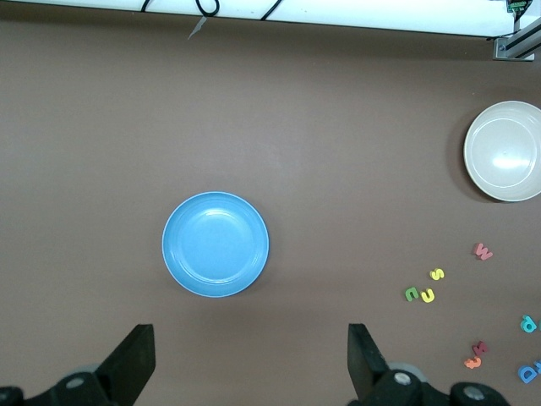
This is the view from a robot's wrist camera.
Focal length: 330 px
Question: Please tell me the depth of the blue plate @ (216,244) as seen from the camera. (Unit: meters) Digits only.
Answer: 0.628

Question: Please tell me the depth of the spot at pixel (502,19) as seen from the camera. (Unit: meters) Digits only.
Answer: 0.601

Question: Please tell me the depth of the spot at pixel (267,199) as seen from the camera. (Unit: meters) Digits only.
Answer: 0.638

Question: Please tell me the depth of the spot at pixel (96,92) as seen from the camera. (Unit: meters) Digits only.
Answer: 0.619

